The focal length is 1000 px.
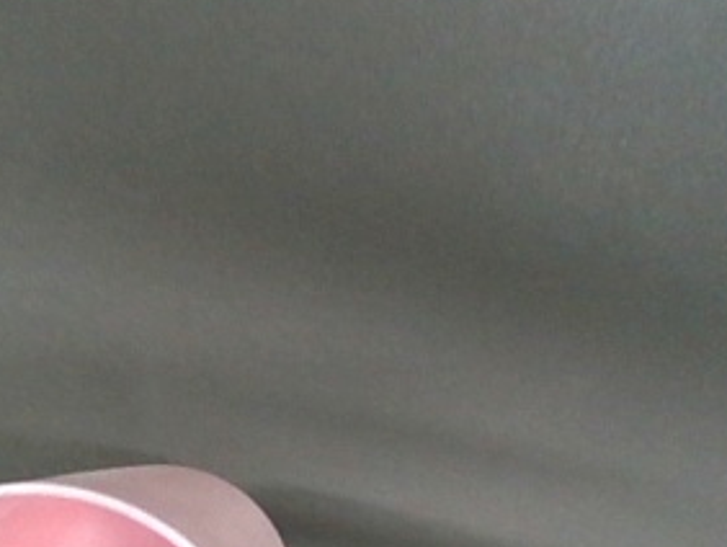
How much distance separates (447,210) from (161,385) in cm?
8.5

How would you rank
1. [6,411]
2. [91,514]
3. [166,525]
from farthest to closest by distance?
1. [6,411]
2. [91,514]
3. [166,525]

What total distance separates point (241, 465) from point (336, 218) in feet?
0.222

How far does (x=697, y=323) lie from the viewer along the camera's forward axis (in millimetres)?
257

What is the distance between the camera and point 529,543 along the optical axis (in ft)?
0.833

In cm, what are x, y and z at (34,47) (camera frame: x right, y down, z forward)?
(-8.3, -5.6, 25.5)

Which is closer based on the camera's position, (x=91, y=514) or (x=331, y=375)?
(x=91, y=514)

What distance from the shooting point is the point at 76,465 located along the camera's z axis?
0.824 feet

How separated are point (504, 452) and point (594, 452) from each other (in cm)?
2.3

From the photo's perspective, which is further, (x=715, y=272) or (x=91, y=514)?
(x=715, y=272)

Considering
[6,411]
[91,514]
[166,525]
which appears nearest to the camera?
[166,525]

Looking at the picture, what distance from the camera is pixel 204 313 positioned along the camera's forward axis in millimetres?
254

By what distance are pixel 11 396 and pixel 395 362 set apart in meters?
0.099

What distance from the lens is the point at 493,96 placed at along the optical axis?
0.846ft

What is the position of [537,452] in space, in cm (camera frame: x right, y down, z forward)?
(4.4, 4.6, 25.5)

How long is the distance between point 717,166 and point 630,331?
47mm

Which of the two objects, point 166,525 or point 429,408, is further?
point 429,408

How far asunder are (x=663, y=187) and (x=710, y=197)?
0.012 metres

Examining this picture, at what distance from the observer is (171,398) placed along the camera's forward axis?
0.252 metres

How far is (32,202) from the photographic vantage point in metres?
0.253

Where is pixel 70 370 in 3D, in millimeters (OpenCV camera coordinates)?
(-75, 25, 252)

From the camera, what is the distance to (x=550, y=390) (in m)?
0.255

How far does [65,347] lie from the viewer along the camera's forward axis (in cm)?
25.2
